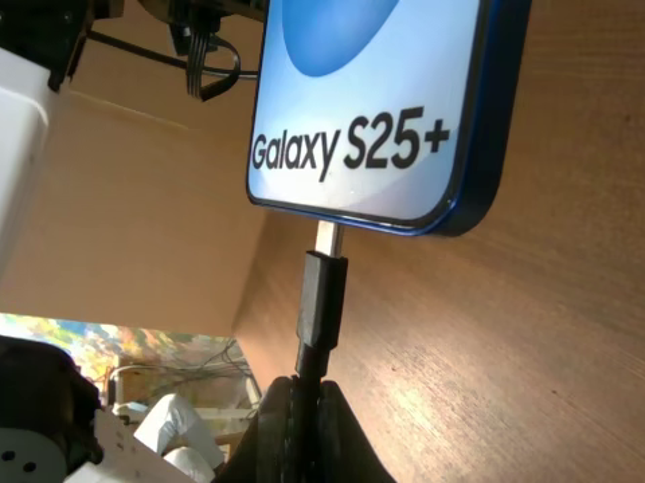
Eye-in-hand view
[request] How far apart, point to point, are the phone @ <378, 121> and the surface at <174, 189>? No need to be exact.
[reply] 0.78 metres
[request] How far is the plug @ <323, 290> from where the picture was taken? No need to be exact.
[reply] 0.09 metres
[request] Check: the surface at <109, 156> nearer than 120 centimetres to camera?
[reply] yes
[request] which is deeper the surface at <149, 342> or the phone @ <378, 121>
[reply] the surface at <149, 342>
